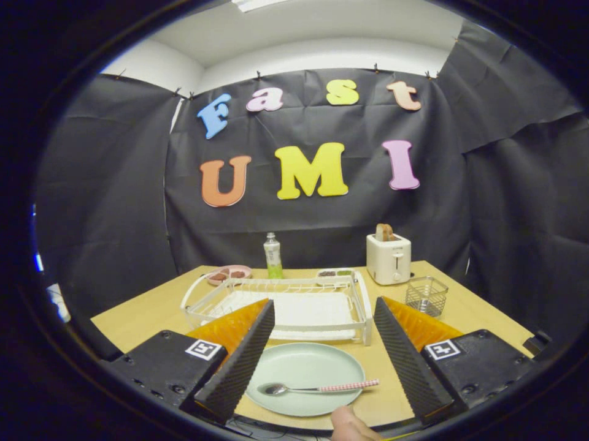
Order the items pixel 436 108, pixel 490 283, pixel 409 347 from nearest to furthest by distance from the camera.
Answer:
1. pixel 409 347
2. pixel 490 283
3. pixel 436 108

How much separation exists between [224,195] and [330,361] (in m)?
1.001

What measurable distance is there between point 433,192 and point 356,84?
90.1 cm

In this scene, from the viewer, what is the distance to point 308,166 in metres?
0.972

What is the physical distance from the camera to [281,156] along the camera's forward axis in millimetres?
991

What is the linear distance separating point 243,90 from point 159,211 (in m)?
1.031

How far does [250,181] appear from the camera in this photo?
3.339 feet

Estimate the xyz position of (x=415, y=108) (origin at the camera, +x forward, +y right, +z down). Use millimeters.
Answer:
(828, 677, -789)

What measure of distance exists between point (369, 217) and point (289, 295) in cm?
58.9

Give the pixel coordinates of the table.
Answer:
(132, 312)

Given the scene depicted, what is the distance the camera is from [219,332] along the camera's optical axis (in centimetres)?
8.9

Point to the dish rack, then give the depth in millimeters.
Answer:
[278,306], 504 millimeters

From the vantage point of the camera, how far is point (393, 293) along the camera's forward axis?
0.538m

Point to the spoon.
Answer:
(310, 388)

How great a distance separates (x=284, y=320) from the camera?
0.418m

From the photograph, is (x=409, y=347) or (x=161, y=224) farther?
(x=161, y=224)

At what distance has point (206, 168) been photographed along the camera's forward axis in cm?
104.9

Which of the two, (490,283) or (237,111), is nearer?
(490,283)

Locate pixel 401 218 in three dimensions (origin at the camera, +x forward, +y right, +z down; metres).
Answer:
(0.902, 0.541, -0.011)

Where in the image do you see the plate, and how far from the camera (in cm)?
[297, 361], 25.7 cm

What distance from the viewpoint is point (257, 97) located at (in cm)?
99.9
